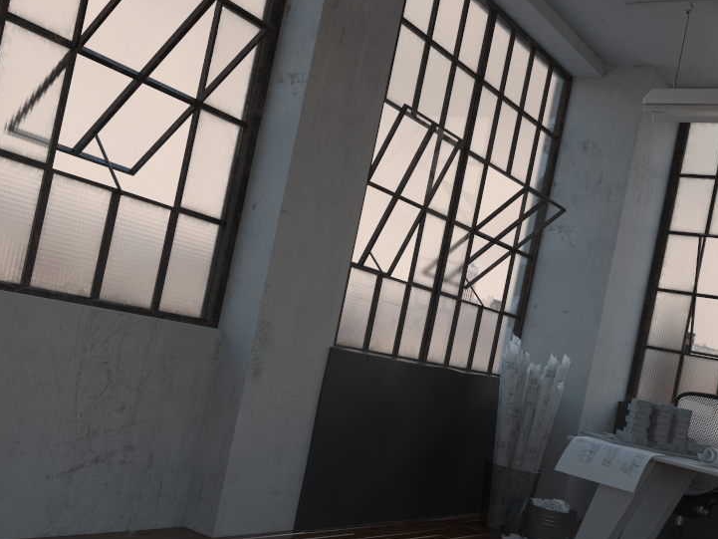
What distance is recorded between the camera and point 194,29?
345 centimetres

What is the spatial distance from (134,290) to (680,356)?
447cm

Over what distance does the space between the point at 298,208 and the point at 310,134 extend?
1.10 ft

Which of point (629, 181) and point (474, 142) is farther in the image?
point (629, 181)

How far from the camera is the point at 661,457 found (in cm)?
428

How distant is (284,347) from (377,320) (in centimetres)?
111

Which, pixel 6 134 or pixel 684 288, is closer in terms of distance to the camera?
pixel 6 134

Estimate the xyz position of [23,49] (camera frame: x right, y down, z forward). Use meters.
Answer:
(-1.16, -0.76, 3.13)

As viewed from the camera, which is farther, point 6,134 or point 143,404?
point 143,404

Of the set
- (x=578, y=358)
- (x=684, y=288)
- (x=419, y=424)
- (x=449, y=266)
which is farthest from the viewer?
(x=684, y=288)

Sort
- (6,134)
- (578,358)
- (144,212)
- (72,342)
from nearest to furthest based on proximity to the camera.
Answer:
(6,134), (72,342), (144,212), (578,358)

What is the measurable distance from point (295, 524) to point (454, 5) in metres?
3.08

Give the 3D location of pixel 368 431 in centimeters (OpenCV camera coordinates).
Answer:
(5, 85, 460)

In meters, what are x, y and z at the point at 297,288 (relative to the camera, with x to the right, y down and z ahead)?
(-0.28, 0.09, 4.02)

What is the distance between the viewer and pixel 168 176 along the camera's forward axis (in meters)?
17.9

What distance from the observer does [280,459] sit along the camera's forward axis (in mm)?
4065

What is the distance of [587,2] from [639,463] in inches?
113

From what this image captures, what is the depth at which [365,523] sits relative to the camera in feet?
15.3

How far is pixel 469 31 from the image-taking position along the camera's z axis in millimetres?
5411

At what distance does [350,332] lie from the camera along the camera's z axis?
4812mm

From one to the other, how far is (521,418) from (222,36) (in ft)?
9.96

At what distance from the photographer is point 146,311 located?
364 cm

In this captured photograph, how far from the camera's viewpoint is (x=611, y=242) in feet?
20.2
